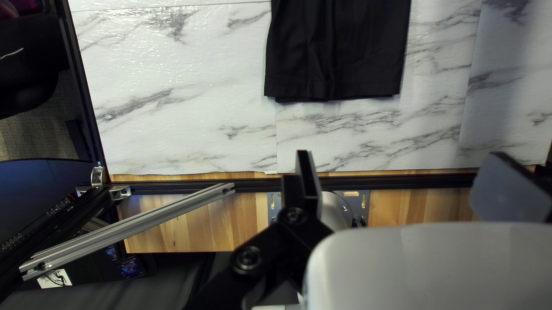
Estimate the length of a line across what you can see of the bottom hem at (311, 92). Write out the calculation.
True size ≈ 21.0 cm
Opposite edges: (264, 93), (399, 91)
Apparent size = sqrt((399 - 264)^2 + (93 - 91)^2) = 135 px
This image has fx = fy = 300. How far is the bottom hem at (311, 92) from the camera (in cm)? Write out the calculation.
Distance = focal length * true size / apparent size = 300 * 21.0 / 135 = 46.7 cm
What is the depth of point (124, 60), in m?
0.485
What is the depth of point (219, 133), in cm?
52.1
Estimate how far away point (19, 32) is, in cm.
83.7
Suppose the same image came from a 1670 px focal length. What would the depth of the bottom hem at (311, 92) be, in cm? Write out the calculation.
Distance = focal length * true size / apparent size = 1670 * 21.0 / 135 = 259.8 cm
